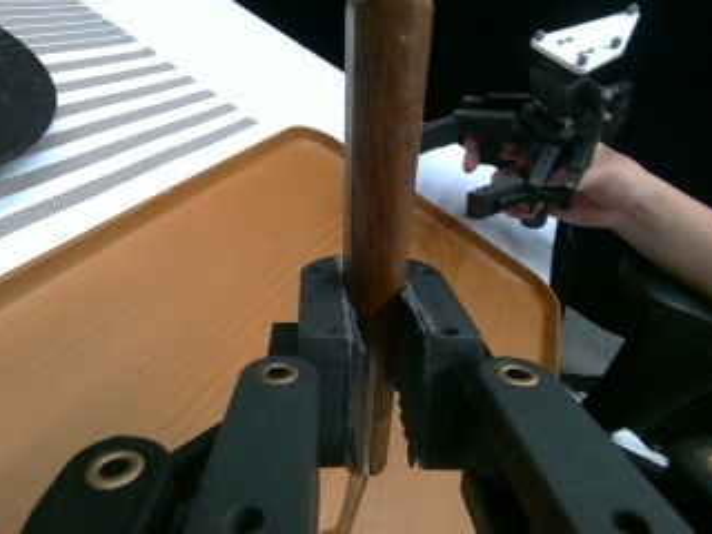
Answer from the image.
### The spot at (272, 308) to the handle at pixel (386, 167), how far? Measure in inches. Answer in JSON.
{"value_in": 8}

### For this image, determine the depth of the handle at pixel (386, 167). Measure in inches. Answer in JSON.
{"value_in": 3}

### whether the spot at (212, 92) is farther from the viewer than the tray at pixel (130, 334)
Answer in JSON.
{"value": true}

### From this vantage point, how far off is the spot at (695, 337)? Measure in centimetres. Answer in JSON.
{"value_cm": 44}

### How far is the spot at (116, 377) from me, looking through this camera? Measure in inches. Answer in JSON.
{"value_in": 8}

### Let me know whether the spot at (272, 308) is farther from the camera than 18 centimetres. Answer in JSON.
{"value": true}

